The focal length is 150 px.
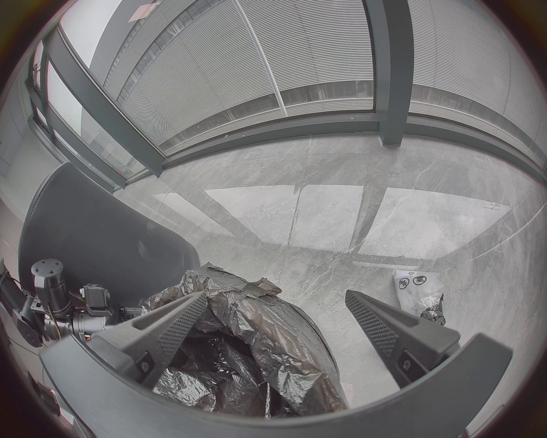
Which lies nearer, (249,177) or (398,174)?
(398,174)

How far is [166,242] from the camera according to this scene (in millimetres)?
318

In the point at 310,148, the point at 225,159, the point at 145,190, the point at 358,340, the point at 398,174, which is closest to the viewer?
the point at 358,340

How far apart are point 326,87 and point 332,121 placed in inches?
5.33

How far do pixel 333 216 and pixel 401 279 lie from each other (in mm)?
204

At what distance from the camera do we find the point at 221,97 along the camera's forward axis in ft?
1.72

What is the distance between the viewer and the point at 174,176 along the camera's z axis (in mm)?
849

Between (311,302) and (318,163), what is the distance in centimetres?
39.2

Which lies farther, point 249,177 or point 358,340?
point 249,177

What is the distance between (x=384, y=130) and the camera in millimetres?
351

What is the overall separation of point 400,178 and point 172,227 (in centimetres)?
85.9

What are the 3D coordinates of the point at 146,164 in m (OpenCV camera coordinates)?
(-1.003, -0.431, 0.907)

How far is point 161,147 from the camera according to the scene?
2.982ft

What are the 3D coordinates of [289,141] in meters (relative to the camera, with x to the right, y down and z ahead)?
(0.068, -0.314, 0.550)

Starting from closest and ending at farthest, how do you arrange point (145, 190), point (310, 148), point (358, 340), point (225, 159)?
point (358, 340) < point (310, 148) < point (225, 159) < point (145, 190)

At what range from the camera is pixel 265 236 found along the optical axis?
0.39 m

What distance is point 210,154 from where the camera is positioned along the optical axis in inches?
30.20

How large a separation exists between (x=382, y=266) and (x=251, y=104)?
2.405 ft

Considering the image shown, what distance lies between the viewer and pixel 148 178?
3.850 feet

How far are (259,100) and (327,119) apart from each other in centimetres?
29.4

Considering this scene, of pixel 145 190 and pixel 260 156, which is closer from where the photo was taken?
pixel 260 156

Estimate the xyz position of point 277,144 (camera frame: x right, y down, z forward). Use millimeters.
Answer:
(21, -308, 568)

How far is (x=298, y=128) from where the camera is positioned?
0.52 m
